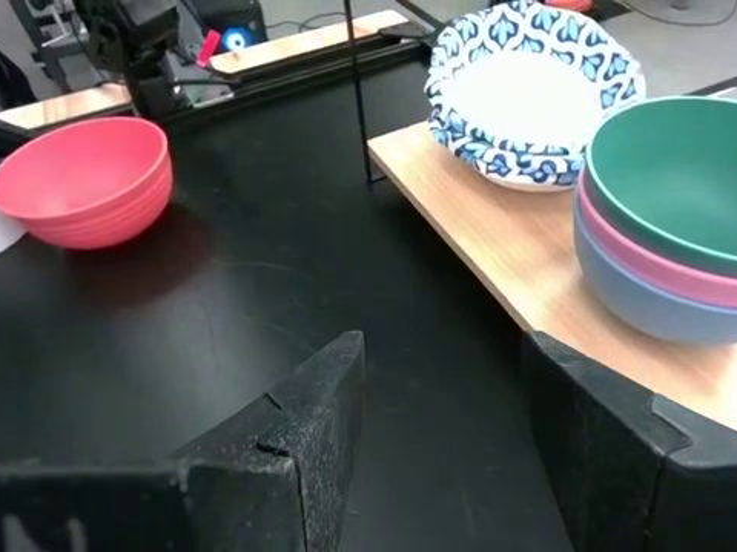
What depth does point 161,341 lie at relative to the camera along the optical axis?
0.410m

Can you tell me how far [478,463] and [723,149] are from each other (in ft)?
0.843

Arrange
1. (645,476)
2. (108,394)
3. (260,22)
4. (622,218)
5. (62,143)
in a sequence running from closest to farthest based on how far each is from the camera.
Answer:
(645,476), (622,218), (108,394), (62,143), (260,22)

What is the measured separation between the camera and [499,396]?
34.3 centimetres

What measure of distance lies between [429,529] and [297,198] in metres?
0.338

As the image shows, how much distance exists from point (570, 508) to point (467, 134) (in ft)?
1.107

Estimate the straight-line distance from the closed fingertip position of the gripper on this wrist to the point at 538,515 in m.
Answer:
0.233

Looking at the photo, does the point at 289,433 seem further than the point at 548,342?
No

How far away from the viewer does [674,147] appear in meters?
0.315

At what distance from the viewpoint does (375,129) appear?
1.942 ft

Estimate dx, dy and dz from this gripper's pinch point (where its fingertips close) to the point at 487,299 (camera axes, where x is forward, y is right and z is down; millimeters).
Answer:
(294, 77, 0)

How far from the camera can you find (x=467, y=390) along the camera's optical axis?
0.349m

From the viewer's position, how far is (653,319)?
0.267 metres

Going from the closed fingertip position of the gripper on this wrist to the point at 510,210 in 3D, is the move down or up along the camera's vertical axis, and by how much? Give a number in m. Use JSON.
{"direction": "up", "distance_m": 0.073}

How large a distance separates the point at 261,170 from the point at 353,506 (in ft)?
1.228

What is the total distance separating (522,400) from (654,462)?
29.5 cm

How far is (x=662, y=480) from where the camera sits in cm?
5.8

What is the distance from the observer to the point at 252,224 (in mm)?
497

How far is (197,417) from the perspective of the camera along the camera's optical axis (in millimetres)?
360

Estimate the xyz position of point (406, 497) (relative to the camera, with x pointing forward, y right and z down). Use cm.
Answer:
(30.5, 2.3, 13.6)

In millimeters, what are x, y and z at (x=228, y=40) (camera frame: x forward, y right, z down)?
(2107, -572, -966)

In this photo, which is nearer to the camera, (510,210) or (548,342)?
(548,342)

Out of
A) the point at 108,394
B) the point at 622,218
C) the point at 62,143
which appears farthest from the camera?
the point at 62,143

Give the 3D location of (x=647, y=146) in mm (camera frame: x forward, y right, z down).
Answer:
(313, 182, -85)

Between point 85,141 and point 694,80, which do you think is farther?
point 694,80

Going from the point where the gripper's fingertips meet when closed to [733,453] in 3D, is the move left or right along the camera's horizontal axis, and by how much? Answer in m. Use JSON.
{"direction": "right", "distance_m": 0.024}

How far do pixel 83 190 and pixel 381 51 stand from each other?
433 mm
